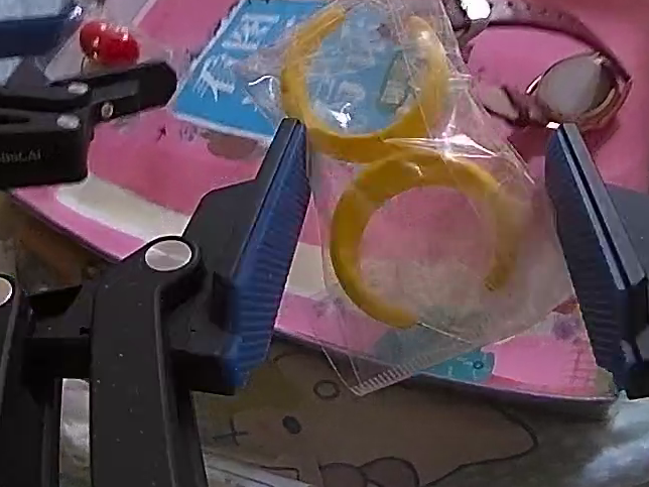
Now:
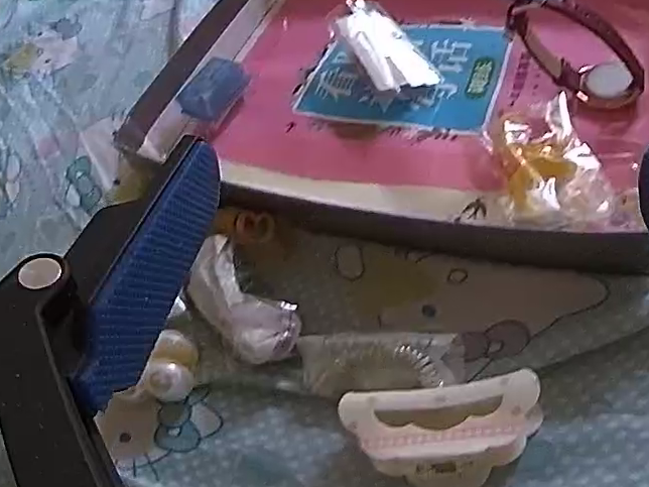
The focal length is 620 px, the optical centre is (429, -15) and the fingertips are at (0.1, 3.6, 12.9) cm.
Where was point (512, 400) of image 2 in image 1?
out of view
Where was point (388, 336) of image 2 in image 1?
[224, 467]
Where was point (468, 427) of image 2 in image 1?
out of view
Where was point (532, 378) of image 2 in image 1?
out of view
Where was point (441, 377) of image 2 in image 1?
out of view
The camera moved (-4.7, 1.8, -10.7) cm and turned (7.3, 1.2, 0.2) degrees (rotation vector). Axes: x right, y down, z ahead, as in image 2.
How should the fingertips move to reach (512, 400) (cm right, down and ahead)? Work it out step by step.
Match in image 1: out of view, so can't triangulate
Depth by eye ~ 18.7 cm
Right of the camera ~ 3.0 cm
Down from the camera ~ 15.1 cm
Offset = (right, down, depth) - fingertips = (3.0, 15.1, 18.7) - (0.1, 3.6, 12.9) = (2.9, 11.5, 5.8) cm
Between the fingers? no
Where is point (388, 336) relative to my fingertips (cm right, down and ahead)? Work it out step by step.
Match in image 1: (224, 467)
Lens distortion: too large to triangulate
Depth by eye ~ 22.2 cm
Right of the camera ~ -1.7 cm
Down from the camera ~ 14.2 cm
Offset = (right, down, depth) - fingertips = (-1.7, 14.2, 22.2) - (0.1, 3.6, 12.9) = (-1.8, 10.6, 9.3) cm
Between the fingers? no
